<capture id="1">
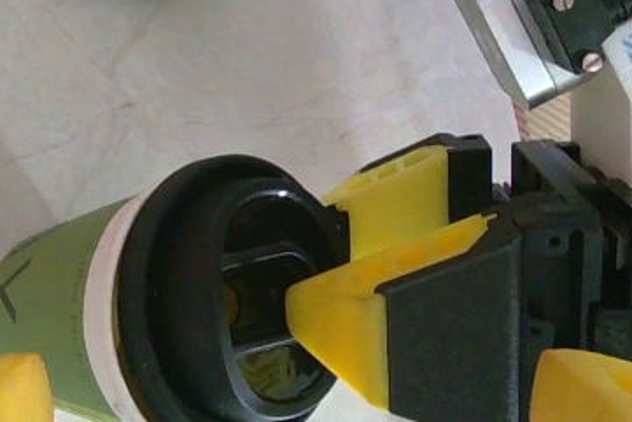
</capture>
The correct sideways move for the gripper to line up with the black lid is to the left.
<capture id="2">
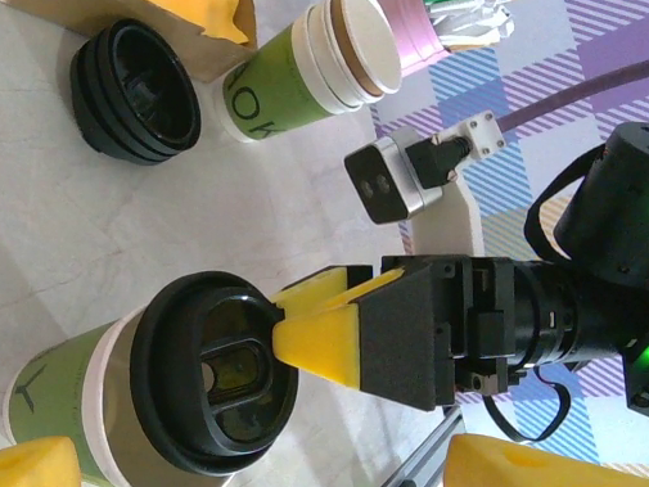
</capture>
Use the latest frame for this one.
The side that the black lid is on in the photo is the left.
